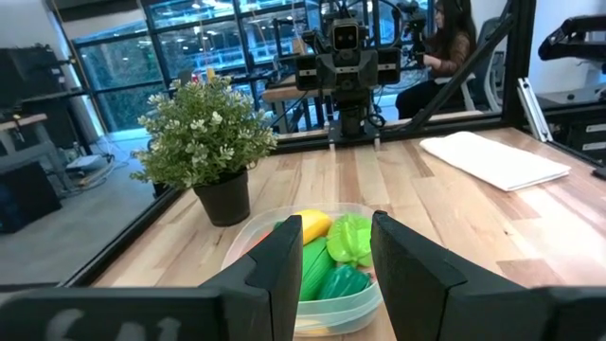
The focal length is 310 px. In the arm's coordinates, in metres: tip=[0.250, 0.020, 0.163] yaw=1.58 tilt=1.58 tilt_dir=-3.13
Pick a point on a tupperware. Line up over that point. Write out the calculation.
Tupperware: at (335, 316)
Where the gripper would land: below the picture
Offset right in the picture ≈ -0.006 m
Offset up in the picture ≈ 0.093 m
Picture right, in the arm's axes = (cos(yaw), sin(yaw)) = (cos(1.58), sin(1.58)) = (-0.009, 1.000)
Picture up, in the arm's axes = (-sin(yaw), cos(yaw)) = (-1.000, -0.009)
Move = offset right * picture right + offset up * picture up = -0.006 * (-0.009, 1.000) + 0.093 * (-1.000, -0.009) = (-0.093, -0.007) m
New position = tip + move = (0.250, 0.020) + (-0.093, -0.007) = (0.157, 0.013) m
Length of the move = sqrt((-0.093)^2 + (-0.007)^2) = 0.093 m
Lined up before moving (within 0.02 m)? 0.093 >= 0.02, so no
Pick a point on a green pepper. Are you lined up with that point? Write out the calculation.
Green pepper: at (346, 280)
Where the gripper would land: below the picture
Offset right in the picture ≈ 0.006 m
Offset up in the picture ≈ 0.125 m
Picture right, in the arm's axes = (cos(yaw), sin(yaw)) = (cos(1.58), sin(1.58)) = (-0.009, 1.000)
Picture up, in the arm's axes = (-sin(yaw), cos(yaw)) = (-1.000, -0.009)
Move = offset right * picture right + offset up * picture up = 0.006 * (-0.009, 1.000) + 0.125 * (-1.000, -0.009) = (-0.125, 0.005) m
New position = tip + move = (0.250, 0.020) + (-0.125, 0.005) = (0.125, 0.025) m
Length of the move = sqrt((-0.125)^2 + 0.005^2) = 0.125 m
Lined up (within 0.02 m)? 0.125 >= 0.02, so no
